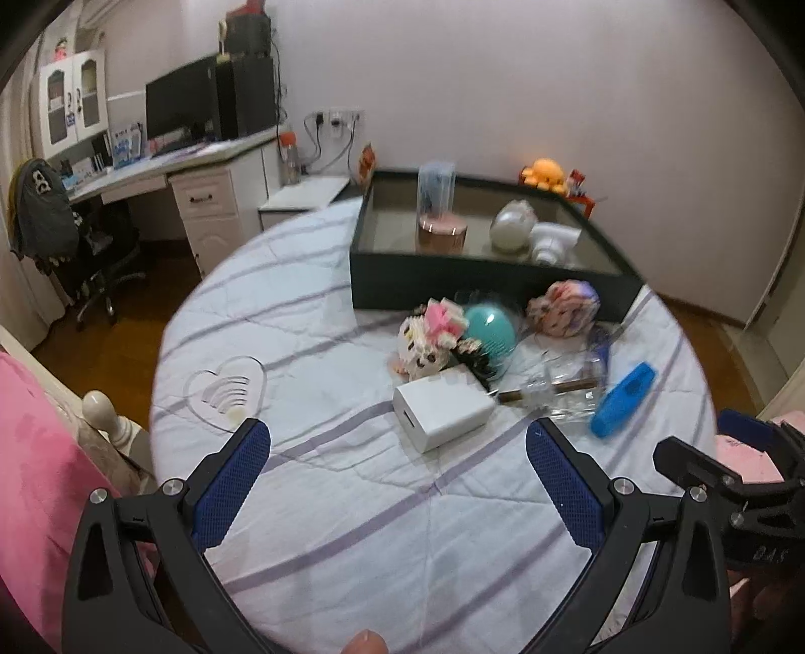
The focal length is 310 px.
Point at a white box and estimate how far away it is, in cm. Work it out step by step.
Position in the image: (440, 407)
Endpoints: (401, 424), (481, 385)
Size in pixels = sqrt((481 - 401)^2 + (424 - 385)^2) = 89 px
Actual size: about 5.3 cm
Depth = focal length * actual size / size in pixels = 310 * 5.3 / 89 = 18.5 cm
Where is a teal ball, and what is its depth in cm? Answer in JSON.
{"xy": [490, 325], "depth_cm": 21.1}
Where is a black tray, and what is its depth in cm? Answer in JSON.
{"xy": [392, 275], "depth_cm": 23.1}
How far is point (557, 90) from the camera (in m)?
0.909
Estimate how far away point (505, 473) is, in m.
0.156
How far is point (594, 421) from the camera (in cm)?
17.2
